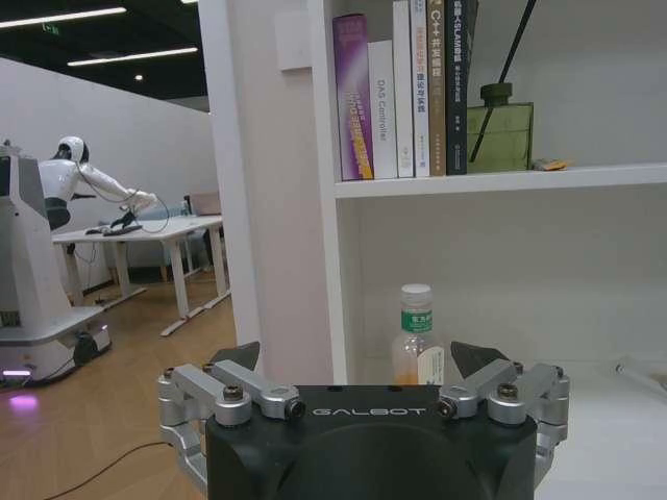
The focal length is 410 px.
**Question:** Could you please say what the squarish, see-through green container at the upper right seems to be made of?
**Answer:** Green glass

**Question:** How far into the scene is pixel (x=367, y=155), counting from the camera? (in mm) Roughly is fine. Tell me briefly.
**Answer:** The depth is 541 mm.

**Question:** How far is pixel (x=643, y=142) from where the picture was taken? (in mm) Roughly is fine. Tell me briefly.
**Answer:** 642 mm, roughly.

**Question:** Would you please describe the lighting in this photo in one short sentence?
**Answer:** The scene is evenly lit indoors, with bright strip lights on the dark ceiling at the upper left.

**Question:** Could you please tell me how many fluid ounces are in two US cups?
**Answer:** 16 US fluid ounces

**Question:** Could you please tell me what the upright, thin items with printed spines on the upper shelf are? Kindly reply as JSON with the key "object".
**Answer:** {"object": "books"}

